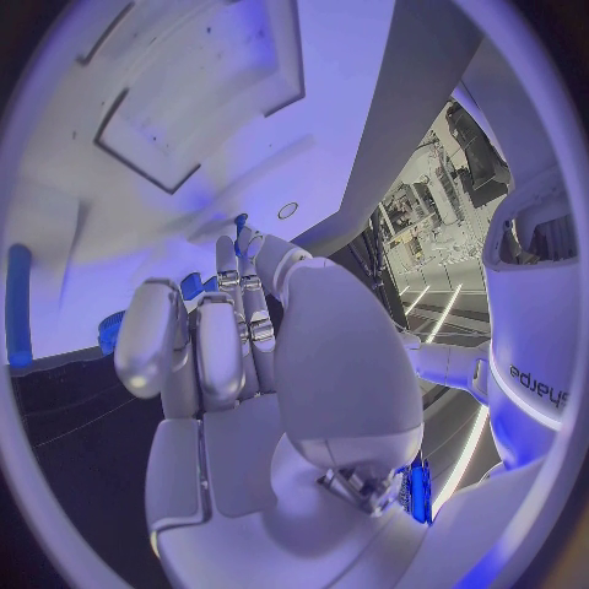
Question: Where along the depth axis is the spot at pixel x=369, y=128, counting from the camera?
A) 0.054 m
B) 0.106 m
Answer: B) 0.106 m

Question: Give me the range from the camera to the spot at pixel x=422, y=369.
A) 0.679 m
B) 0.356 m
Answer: B) 0.356 m

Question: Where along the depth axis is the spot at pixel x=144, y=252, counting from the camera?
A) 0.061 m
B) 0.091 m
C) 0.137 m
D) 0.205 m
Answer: B) 0.091 m

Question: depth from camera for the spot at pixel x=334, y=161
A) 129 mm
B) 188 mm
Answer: A) 129 mm

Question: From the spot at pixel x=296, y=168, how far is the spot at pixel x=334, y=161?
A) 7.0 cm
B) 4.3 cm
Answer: B) 4.3 cm

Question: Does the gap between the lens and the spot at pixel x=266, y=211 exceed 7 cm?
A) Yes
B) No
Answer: A) Yes

